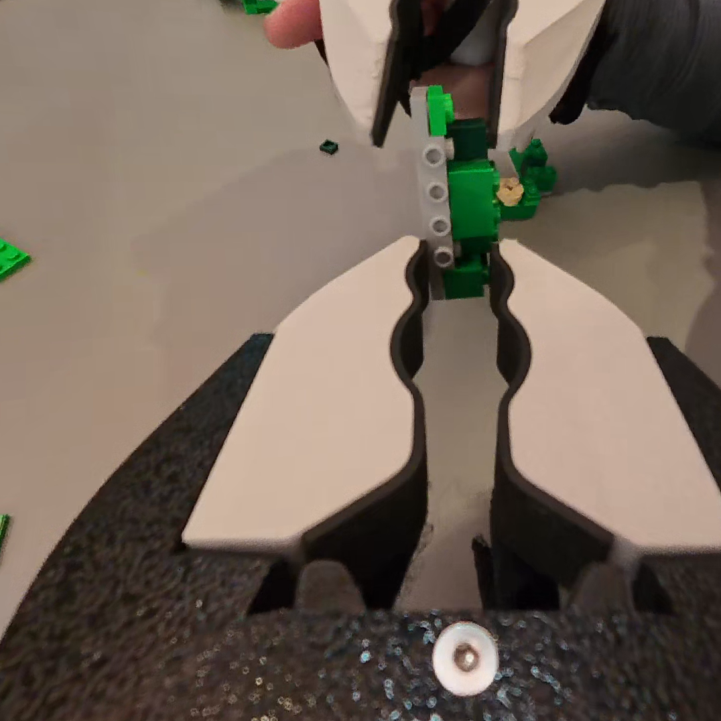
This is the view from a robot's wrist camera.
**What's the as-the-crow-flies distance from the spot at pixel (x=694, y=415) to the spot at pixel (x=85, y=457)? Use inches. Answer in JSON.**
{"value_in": 8.2}

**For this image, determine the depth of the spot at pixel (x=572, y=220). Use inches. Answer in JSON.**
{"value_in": 11.4}

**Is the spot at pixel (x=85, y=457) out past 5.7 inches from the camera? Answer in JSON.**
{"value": true}

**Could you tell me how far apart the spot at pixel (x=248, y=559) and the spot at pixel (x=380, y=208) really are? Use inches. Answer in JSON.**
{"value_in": 9.6}

